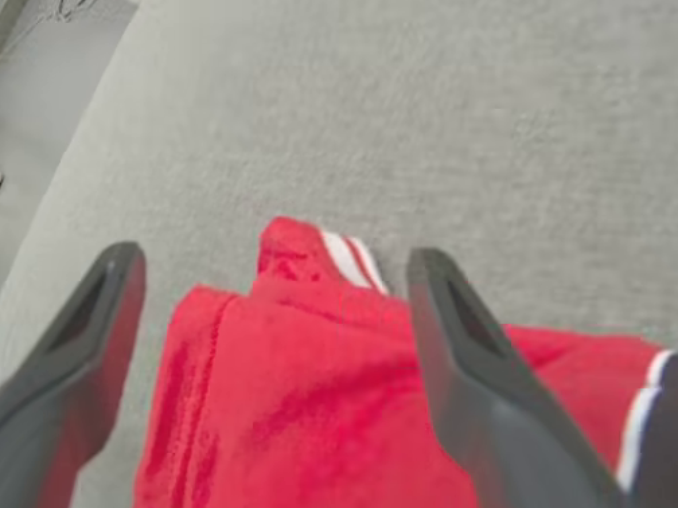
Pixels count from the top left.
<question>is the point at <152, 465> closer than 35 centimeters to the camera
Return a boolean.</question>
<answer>true</answer>
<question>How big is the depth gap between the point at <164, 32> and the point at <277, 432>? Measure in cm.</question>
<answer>Around 29.8 centimeters, I think.</answer>
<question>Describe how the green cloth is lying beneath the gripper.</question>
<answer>The cloth is red, not green; it lies loosely folded.</answer>
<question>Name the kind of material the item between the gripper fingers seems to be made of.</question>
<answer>Soft fabric.</answer>
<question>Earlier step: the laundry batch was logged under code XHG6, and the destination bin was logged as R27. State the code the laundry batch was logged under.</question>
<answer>The laundry batch was logged under code XHG6.</answer>
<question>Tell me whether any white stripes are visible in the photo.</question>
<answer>Yes, there are.</answer>
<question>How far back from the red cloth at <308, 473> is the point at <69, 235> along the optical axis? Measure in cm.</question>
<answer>That's about 27.4 centimeters.</answer>
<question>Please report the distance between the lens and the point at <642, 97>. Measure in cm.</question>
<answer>The point at <642, 97> sits about 19.8 centimeters away.</answer>
